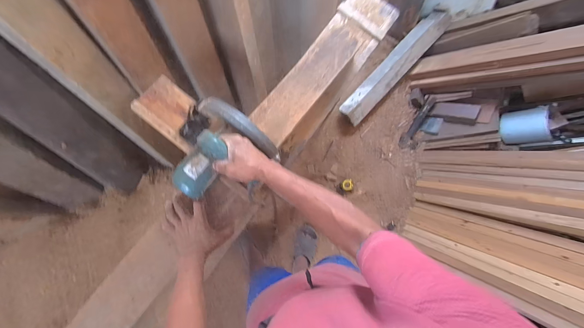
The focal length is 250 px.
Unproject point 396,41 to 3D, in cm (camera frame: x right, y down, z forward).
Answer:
(58.4, -69.1, 140.8)

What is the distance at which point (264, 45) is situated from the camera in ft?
3.290

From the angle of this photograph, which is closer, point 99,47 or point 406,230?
point 99,47

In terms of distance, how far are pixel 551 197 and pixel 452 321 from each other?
1.142 metres

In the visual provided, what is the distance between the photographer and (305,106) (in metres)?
0.711

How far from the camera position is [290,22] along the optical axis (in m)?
1.130

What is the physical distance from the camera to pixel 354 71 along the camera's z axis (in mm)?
854

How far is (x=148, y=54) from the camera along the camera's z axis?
0.719 metres

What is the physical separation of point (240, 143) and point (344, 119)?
1.020 m

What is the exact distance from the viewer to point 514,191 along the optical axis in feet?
3.619

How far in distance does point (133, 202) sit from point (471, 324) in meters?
1.184

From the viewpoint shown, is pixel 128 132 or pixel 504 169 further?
pixel 504 169

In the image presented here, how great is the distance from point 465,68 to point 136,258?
1.508 metres

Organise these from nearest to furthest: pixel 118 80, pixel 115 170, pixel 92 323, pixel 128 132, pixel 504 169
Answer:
pixel 92 323 → pixel 118 80 → pixel 128 132 → pixel 115 170 → pixel 504 169

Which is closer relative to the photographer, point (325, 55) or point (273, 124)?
point (273, 124)

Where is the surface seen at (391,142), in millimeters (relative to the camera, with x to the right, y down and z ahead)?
(580, -124, 1459)

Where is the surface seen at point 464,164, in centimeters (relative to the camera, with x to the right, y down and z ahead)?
(93.3, 0.4, 135.6)

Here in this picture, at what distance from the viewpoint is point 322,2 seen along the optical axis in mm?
1072

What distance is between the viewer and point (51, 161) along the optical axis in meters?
0.780

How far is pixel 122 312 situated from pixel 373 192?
1234 millimetres

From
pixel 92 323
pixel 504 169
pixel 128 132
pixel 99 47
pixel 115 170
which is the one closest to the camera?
pixel 92 323

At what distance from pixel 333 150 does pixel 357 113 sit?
23.7cm

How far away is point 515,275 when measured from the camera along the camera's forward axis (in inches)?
37.02
